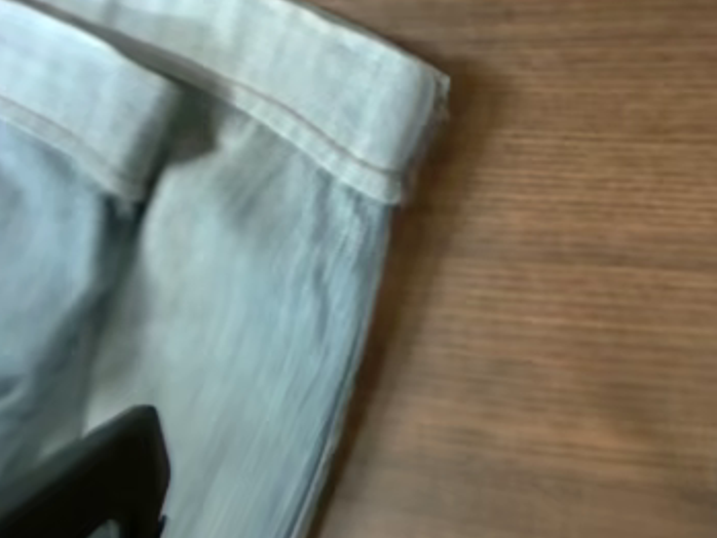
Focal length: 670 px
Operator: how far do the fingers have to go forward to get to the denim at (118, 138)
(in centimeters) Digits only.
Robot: 10.1
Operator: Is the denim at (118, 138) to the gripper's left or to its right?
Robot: left
